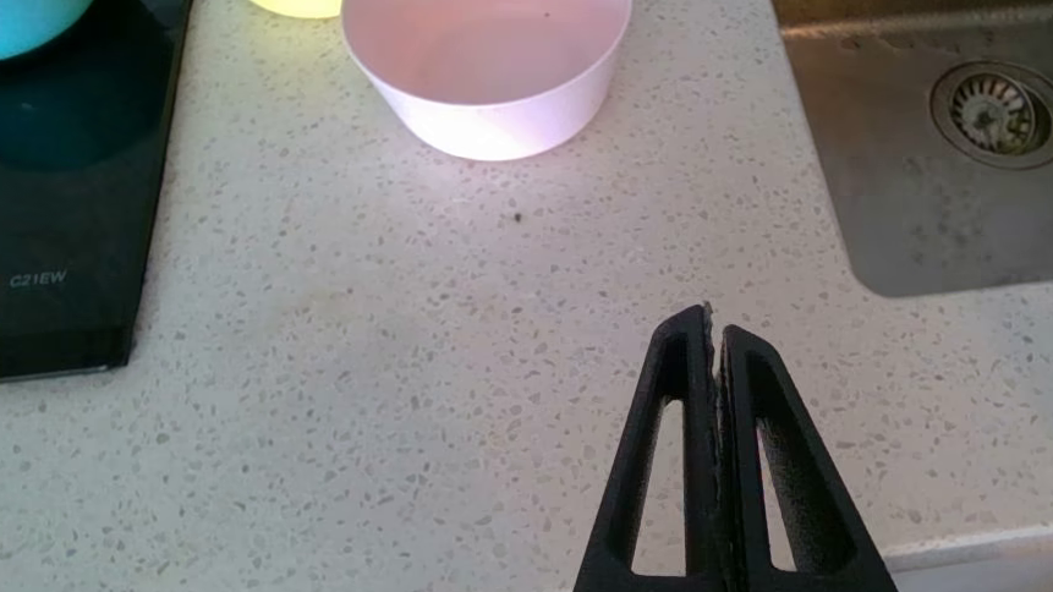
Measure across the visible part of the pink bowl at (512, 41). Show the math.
Real span ~ 11.5 cm
Edges: (345, 41), (621, 41)
Apparent span = 621 - 345 = 276 px
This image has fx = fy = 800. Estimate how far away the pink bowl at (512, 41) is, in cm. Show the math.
Depth = focal length * real span / apparent span = 800 * 11.5 / 276 = 33.3 cm
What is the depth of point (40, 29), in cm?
36.0
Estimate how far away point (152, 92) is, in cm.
36.6
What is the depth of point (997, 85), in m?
0.61
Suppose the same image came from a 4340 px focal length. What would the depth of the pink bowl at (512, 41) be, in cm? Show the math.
Depth = focal length * real span / apparent span = 4340 * 11.5 / 276 = 180.8 cm
